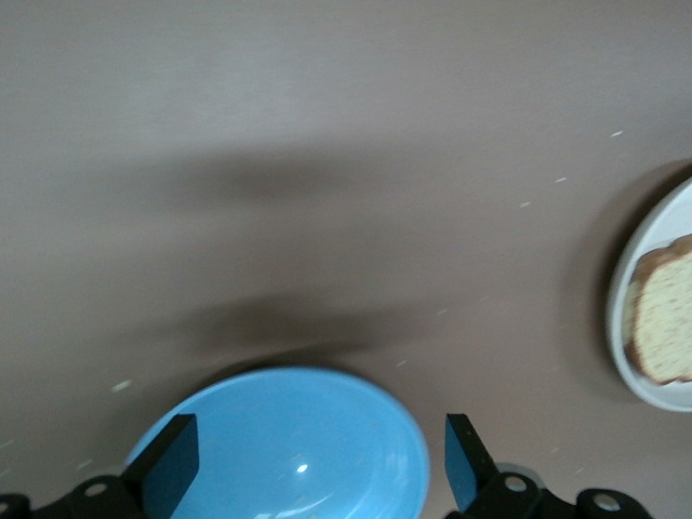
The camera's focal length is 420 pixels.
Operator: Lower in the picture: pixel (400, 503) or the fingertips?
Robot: pixel (400, 503)
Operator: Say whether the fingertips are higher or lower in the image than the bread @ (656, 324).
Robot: lower
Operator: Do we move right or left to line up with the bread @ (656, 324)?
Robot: right
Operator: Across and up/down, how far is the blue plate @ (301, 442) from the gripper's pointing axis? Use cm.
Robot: left: 2.3 centimetres, down: 7.1 centimetres
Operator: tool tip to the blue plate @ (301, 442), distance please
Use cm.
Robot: 14.0 centimetres
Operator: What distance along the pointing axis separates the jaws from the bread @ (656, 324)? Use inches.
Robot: 5.4 inches
